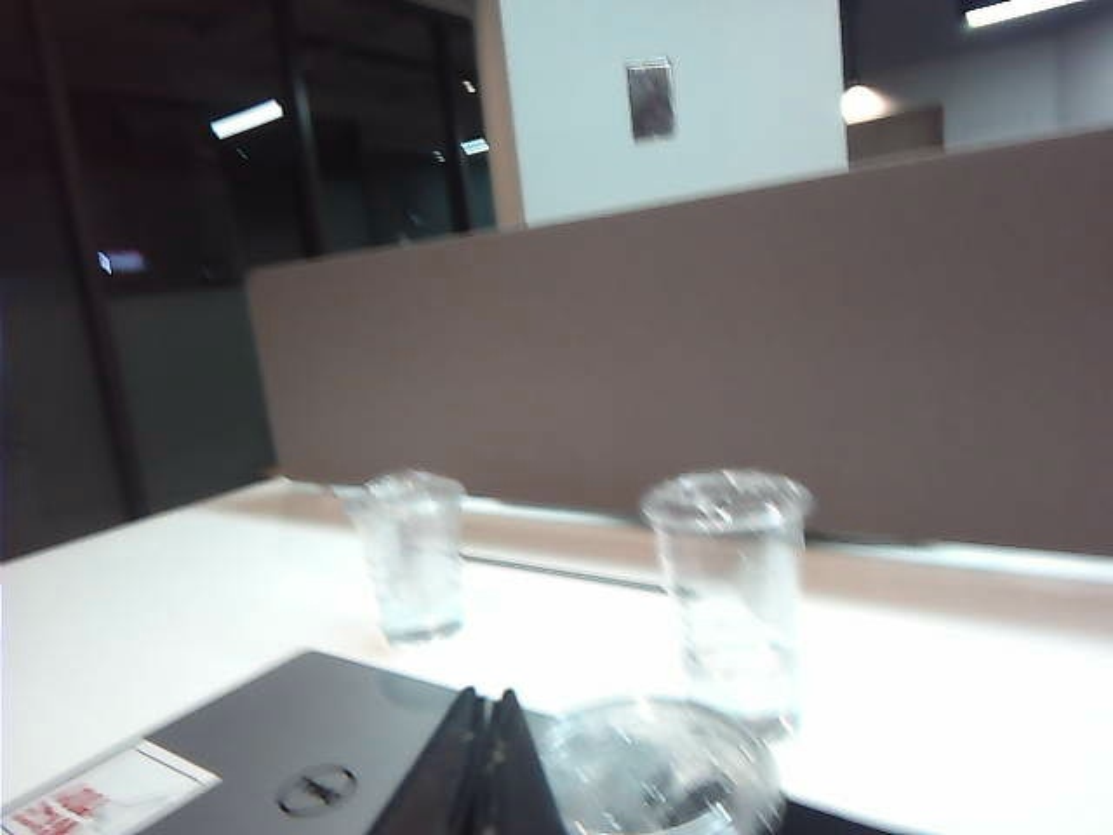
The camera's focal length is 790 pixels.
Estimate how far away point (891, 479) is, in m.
0.672
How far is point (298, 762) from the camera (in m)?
0.459
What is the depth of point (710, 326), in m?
0.731
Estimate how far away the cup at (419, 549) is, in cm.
64.8
